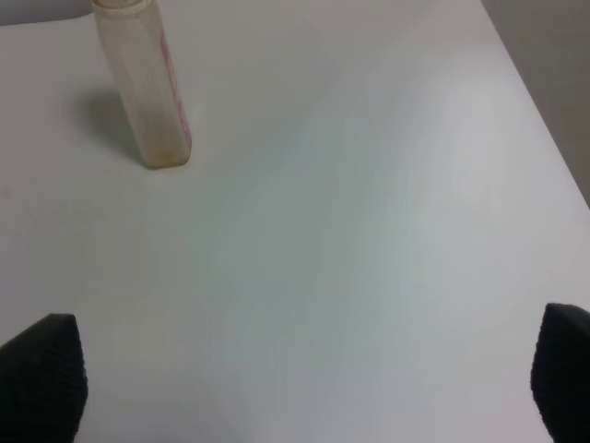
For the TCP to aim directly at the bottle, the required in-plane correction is 10.6 cm left and 1.2 cm up.
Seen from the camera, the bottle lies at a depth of 39.6 cm.
